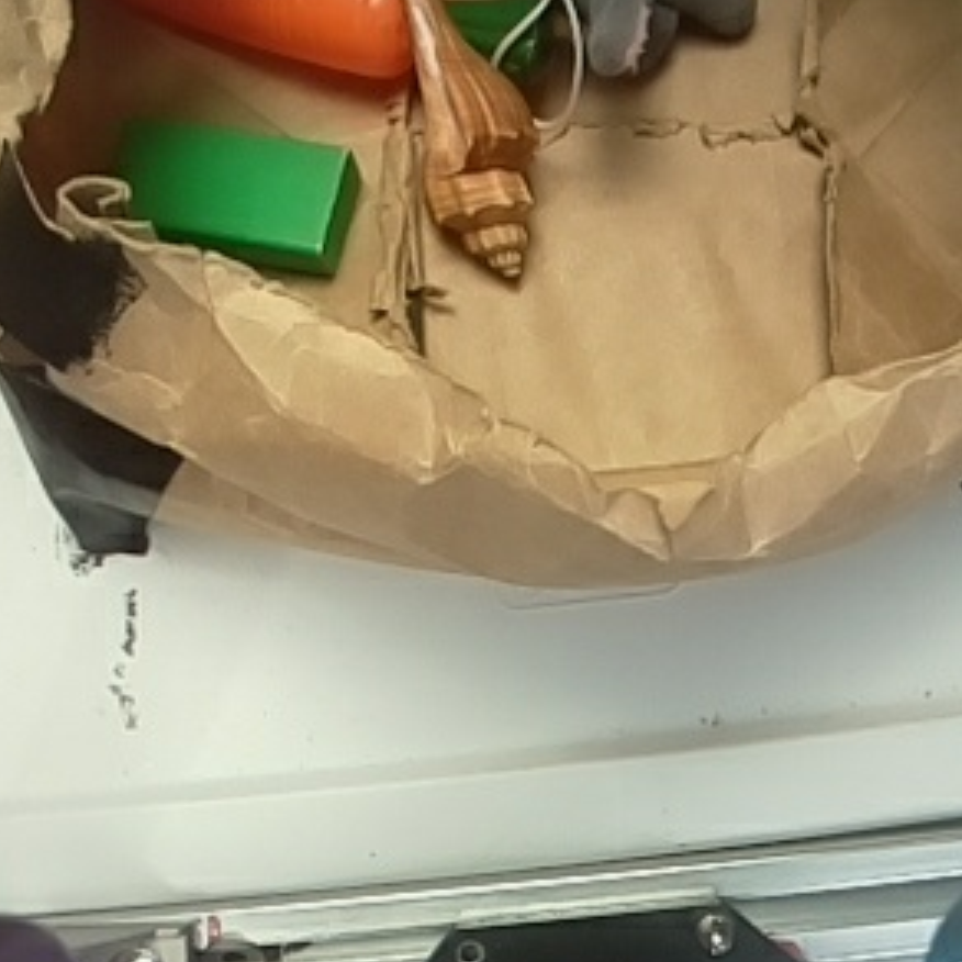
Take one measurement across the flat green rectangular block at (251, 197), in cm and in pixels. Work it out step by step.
Physical span ≈ 6.1 cm
Opposite edges: (119, 173), (349, 215)
Span in pixels = √((349 − 119)² + (215 − 173)²) = 234 px
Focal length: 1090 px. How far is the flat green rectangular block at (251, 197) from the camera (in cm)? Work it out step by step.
Depth = focal length × physical span / span in pixels = 1090 × 6.1 / 234 = 28.4 cm
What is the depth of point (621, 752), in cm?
27.7
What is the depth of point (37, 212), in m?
0.160
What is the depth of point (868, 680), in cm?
27.6
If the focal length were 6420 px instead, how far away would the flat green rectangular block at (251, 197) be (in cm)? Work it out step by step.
Depth = focal length × physical span / span in pixels = 6420 × 6.1 / 234 = 167.4 cm
